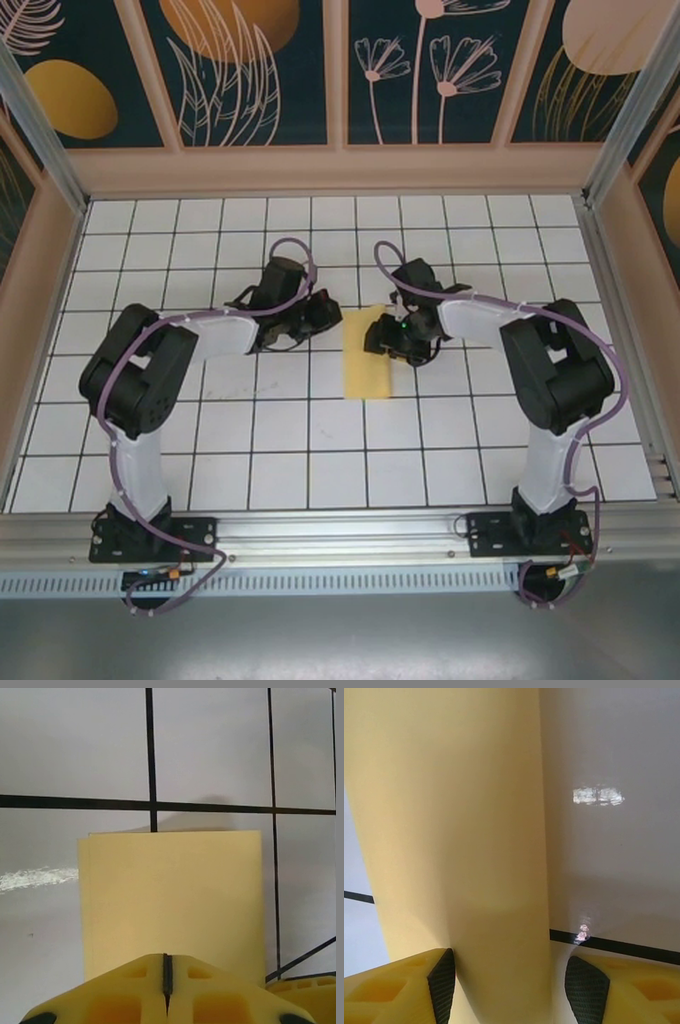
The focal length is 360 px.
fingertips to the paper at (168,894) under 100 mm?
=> yes
